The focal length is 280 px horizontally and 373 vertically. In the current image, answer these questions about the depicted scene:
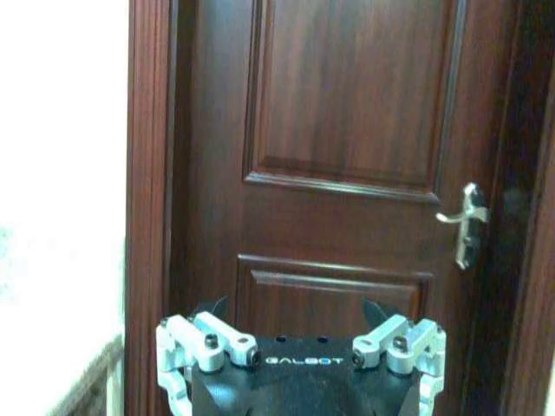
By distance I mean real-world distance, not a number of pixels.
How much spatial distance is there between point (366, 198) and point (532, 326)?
1.170 feet

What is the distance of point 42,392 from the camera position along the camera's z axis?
1.132 ft

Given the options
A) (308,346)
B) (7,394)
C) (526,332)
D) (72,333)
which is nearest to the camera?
(308,346)

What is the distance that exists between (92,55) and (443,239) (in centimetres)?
73.9

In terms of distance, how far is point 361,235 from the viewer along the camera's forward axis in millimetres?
612

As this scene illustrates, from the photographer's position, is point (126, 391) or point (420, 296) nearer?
point (126, 391)

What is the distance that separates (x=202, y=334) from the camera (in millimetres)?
138

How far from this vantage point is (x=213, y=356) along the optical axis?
123 mm

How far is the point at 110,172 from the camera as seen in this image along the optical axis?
0.486 meters

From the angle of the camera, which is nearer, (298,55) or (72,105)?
(72,105)

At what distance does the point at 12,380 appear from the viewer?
35.5 centimetres

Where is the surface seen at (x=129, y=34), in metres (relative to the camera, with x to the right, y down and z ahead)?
(-0.248, -0.217, 0.455)

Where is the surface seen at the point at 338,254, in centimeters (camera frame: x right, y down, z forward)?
(12.4, 7.0, 61.3)

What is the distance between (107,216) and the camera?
0.487m

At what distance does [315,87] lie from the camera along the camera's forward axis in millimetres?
583

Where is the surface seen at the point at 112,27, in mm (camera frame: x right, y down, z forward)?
(-286, -234, 472)

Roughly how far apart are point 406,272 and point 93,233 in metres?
0.623

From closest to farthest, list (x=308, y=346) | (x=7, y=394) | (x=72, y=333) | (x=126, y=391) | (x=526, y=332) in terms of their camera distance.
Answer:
(x=308, y=346) → (x=7, y=394) → (x=72, y=333) → (x=126, y=391) → (x=526, y=332)

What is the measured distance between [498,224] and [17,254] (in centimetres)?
91.7

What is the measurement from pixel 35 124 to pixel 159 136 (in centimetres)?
21.6

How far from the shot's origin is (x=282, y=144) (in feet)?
1.932

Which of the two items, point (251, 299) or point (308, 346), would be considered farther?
point (251, 299)

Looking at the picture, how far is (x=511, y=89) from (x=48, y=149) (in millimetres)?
895
